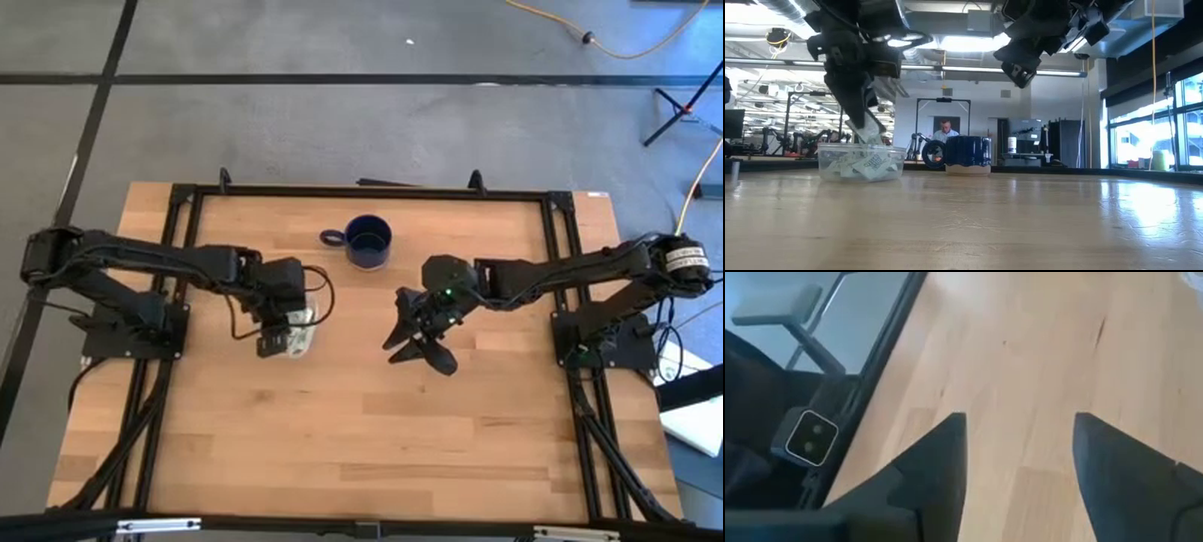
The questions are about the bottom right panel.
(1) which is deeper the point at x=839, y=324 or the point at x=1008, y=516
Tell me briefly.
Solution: That's the point at x=839, y=324.
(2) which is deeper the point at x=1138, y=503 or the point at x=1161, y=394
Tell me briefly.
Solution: That's the point at x=1161, y=394.
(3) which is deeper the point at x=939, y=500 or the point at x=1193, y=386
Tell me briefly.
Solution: That's the point at x=1193, y=386.
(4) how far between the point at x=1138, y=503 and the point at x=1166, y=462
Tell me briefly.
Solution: My estimate is 1.1 cm.
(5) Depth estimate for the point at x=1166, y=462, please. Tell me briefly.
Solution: That's 7.5 cm.
